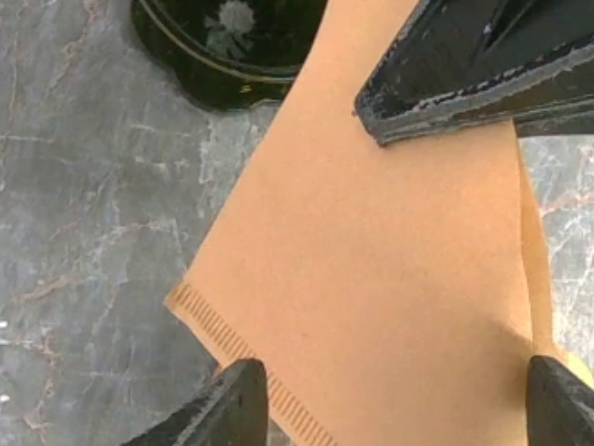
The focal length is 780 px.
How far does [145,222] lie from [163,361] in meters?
0.064

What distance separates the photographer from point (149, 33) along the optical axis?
37.3 centimetres

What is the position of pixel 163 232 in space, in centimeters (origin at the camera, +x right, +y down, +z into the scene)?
(-5.9, 0.5, 36.9)

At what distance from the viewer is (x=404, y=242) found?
16.7 centimetres

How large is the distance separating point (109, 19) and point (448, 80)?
25.5 centimetres

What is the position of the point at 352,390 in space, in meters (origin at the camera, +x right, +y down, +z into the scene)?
(0.012, 0.037, 0.169)

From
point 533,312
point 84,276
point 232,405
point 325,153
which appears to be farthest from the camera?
point 84,276

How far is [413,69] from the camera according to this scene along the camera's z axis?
16.3 cm

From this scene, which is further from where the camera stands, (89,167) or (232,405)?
(89,167)

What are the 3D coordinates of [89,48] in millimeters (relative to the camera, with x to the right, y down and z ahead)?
(-91, -77, 371)

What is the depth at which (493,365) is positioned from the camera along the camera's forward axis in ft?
0.501

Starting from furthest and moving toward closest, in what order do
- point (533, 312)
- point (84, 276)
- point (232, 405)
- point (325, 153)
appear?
point (84, 276) > point (325, 153) > point (533, 312) > point (232, 405)

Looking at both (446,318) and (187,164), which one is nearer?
(446,318)

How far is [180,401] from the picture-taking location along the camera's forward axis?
36.2 centimetres

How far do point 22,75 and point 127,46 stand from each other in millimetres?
47

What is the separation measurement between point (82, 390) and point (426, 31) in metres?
0.253

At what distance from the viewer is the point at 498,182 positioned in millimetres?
156

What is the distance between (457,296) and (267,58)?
23.3 centimetres

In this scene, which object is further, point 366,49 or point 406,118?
point 366,49

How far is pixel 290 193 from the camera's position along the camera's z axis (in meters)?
0.189

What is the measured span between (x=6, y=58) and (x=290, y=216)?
225mm

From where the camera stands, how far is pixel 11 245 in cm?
35.5

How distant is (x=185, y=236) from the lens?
0.371 meters
